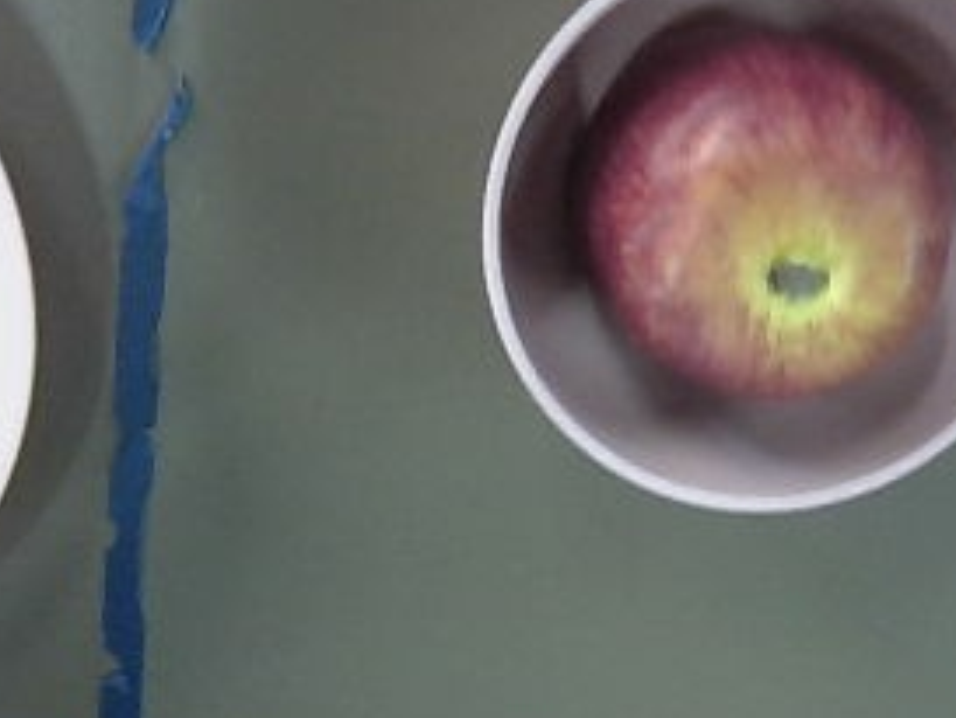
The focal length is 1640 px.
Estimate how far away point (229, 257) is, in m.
0.36
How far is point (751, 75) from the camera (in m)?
0.31
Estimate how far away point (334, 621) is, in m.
0.39
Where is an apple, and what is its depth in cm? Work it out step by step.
Location: (761, 194)
Edges: (576, 211), (950, 211)
Span in the image = 950 - 576 = 374 px
Actual span ≈ 7.3 cm
Distance from the camera = focal length * actual span / span in the image = 1640 * 7.3 / 374 = 32.0 cm
